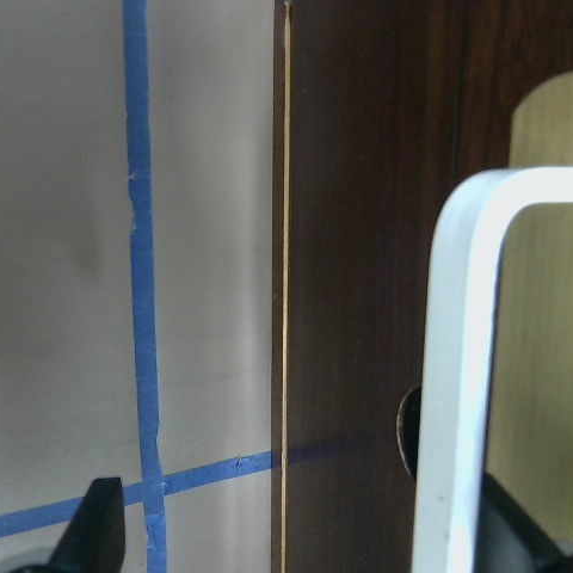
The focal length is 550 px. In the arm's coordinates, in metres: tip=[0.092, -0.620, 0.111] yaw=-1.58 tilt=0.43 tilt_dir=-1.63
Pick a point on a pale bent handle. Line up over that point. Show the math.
Pale bent handle: pixel (454, 394)
Spot straight below the gripper: (174, 383)
Gap right in the picture ~ 0.014 m
Gap up in the picture ~ 0.040 m
Picture right, in the arm's axes = (cos(yaw), sin(yaw)) = (cos(-1.58), sin(-1.58)) = (-0.009, -1.000)
Picture up, in the arm's axes = (-sin(yaw), cos(yaw)) = (1.000, -0.009)
Move = gap right * picture right + gap up * picture up = 0.014 * (-0.009, -1.000) + 0.040 * (1.000, -0.009) = (0.040, -0.014) m
Goal = tip + move = (0.092, -0.620) + (0.040, -0.014) = (0.132, -0.634) m
Distance to move = sqrt(0.040**2 + (-0.014)**2) = 0.042 m
Lined up before moving (within 0.02 m)? 0.042 >= 0.02, so no
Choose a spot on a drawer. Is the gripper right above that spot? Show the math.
Drawer: pixel (362, 299)
Spot straight below the gripper: (174, 383)
Gap right in the picture ~ 0.052 m
Gap up in the picture ~ 0.046 m
Picture right, in the arm's axes = (cos(yaw), sin(yaw)) = (cos(-1.58), sin(-1.58)) = (-0.009, -1.000)
Picture up, in the arm's axes = (-sin(yaw), cos(yaw)) = (1.000, -0.009)
Move = gap right * picture right + gap up * picture up = 0.052 * (-0.009, -1.000) + 0.046 * (1.000, -0.009) = (0.046, -0.052) m
Goal = tip + move = (0.092, -0.620) + (0.046, -0.052) = (0.138, -0.672) m
Distance to move = sqrt(0.046**2 + (-0.052)**2) = 0.069 m
Lined up (within 0.02 m)? 0.069 >= 0.02, so no
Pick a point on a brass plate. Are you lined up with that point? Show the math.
Brass plate: pixel (565, 299)
Spot straight below the gripper: (174, 383)
Gap right in the picture ~ 0.042 m
Gap up in the picture ~ 0.058 m
Picture right, in the arm's axes = (cos(yaw), sin(yaw)) = (cos(-1.58), sin(-1.58)) = (-0.009, -1.000)
Picture up, in the arm's axes = (-sin(yaw), cos(yaw)) = (1.000, -0.009)
Move = gap right * picture right + gap up * picture up = 0.042 * (-0.009, -1.000) + 0.058 * (1.000, -0.009) = (0.058, -0.043) m
Goal = tip + move = (0.092, -0.620) + (0.058, -0.043) = (0.150, -0.663) m
Distance to move = sqrt(0.058**2 + (-0.043)**2) = 0.072 m
Lined up (within 0.02 m)? 0.072 >= 0.02, so no
